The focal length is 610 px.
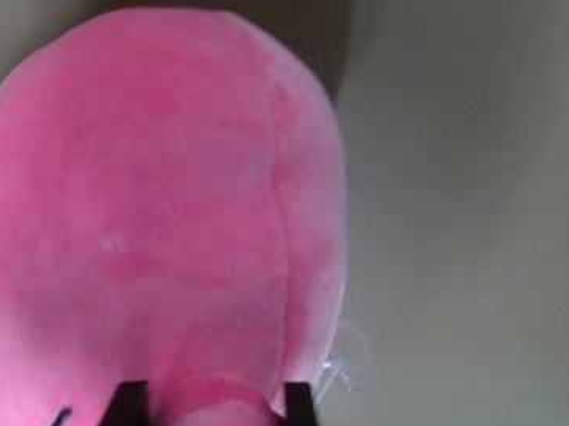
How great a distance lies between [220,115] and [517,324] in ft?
0.92

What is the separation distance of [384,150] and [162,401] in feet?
0.57

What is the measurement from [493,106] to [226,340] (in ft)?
0.58

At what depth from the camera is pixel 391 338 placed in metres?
0.38

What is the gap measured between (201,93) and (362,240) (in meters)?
0.16

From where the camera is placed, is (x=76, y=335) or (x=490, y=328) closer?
(x=76, y=335)

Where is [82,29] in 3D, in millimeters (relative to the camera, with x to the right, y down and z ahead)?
(-70, -64, 206)

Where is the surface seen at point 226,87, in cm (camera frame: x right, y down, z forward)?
(-1.8, -4.0, 19.1)

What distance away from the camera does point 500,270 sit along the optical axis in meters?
0.35

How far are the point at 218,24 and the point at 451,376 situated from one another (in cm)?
31.0

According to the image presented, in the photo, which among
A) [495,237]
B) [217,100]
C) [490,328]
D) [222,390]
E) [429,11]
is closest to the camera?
[222,390]

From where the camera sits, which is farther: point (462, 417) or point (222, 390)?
point (462, 417)

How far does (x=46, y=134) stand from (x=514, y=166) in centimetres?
22.0

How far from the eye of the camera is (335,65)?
0.822ft

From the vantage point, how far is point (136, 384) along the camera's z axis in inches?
6.18

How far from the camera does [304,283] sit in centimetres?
18.7

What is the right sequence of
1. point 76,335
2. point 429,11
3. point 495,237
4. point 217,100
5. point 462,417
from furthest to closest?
point 462,417 → point 495,237 → point 429,11 → point 217,100 → point 76,335

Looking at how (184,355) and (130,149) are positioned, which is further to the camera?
(130,149)

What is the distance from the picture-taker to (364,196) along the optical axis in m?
0.30

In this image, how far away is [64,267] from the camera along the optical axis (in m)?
0.17

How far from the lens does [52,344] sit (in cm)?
16.2

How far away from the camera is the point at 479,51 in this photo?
0.837ft

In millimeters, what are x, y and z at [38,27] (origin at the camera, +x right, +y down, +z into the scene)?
(-91, -69, 220)
